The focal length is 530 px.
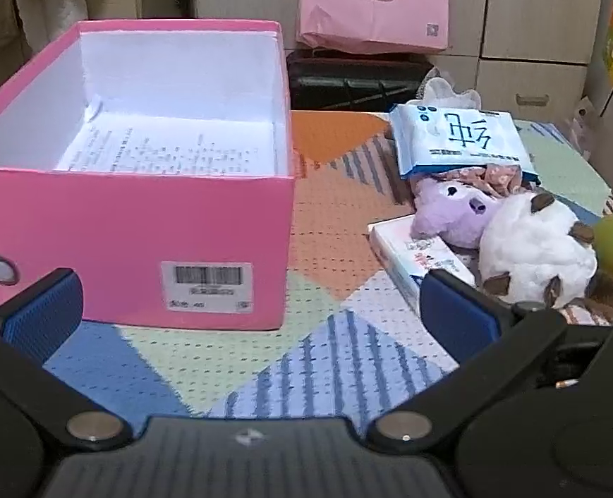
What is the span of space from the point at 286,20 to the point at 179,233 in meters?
1.001

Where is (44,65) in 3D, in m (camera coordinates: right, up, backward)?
(-0.219, 0.149, -0.382)

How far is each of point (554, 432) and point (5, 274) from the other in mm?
303

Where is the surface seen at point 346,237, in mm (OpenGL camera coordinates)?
(30, 8, -396)

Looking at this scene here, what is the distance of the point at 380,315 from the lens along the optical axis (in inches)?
13.11

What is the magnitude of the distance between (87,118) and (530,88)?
1.158 metres

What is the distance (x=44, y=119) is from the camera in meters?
0.395

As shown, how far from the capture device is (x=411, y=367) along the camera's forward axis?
0.300m

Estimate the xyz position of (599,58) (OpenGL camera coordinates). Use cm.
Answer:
(79.7, 45.9, -118.1)

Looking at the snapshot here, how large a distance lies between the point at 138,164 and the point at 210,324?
0.676 ft

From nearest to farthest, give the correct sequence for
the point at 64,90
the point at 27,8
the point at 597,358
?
the point at 597,358 < the point at 64,90 < the point at 27,8

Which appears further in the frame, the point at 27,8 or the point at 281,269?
the point at 27,8

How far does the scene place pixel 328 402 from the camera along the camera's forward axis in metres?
0.278

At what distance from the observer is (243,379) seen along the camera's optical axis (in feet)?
0.941

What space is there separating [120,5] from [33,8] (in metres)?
0.232

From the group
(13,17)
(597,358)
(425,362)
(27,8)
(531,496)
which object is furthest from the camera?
(13,17)

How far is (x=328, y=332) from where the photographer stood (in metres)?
0.320

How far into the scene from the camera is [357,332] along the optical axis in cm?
32.1

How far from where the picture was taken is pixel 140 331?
306mm

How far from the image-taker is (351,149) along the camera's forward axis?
0.502m

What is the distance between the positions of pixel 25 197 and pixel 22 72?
163mm

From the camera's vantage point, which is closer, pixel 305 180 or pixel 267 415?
pixel 267 415
